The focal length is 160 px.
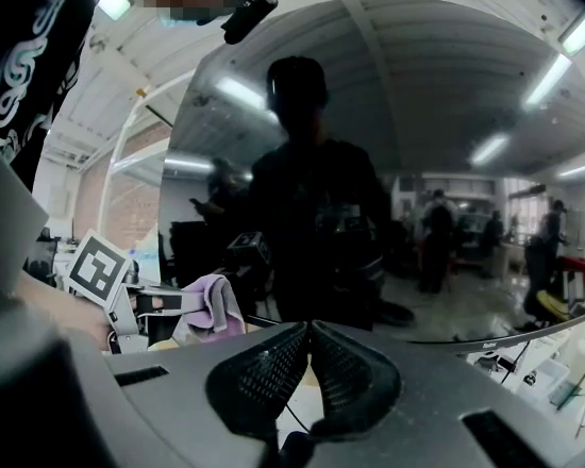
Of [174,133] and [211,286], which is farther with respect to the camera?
[174,133]

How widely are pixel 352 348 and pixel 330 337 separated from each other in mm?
18

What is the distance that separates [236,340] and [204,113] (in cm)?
40.7

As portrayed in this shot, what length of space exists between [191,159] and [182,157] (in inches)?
1.62

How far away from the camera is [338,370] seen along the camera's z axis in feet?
0.231

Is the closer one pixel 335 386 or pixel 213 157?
pixel 335 386

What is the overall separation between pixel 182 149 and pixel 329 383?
1.498 ft

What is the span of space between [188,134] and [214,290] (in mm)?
337

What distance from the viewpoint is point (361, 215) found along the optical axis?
160 mm

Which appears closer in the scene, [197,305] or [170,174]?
[197,305]

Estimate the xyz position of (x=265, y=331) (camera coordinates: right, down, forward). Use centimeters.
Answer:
(-1.7, 5.8, 8.6)

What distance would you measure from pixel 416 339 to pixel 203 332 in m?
0.284

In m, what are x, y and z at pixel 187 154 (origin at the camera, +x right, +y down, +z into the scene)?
(-0.225, -0.169, 0.299)

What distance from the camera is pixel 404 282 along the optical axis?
144mm

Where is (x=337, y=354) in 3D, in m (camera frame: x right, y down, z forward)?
(0.024, 0.067, 0.073)

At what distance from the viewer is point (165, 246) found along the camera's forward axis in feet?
1.086

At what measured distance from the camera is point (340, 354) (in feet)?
0.234

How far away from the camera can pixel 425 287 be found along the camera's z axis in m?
0.133

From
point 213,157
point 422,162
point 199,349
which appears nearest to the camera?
point 199,349

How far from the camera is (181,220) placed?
305 mm

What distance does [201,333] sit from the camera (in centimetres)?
19.8

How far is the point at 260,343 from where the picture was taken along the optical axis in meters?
0.072

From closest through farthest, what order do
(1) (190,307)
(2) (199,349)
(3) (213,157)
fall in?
1. (2) (199,349)
2. (1) (190,307)
3. (3) (213,157)
